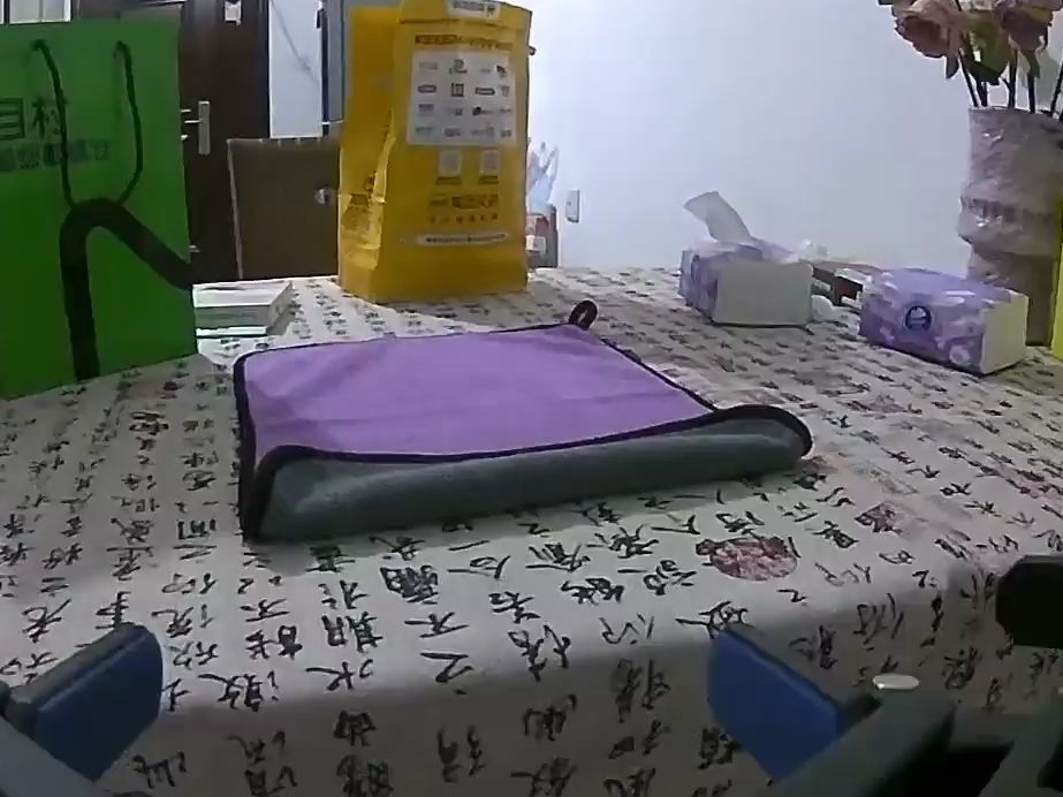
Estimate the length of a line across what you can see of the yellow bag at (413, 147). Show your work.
Physical size ~ 19.2 cm
Endpoints: (341, 147), (524, 149)
Apparent size = sqrt((524 - 341)**2 + (149 - 147)**2) = 183 px
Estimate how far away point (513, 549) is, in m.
0.359
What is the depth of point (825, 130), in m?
1.195
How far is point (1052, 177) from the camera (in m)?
0.665
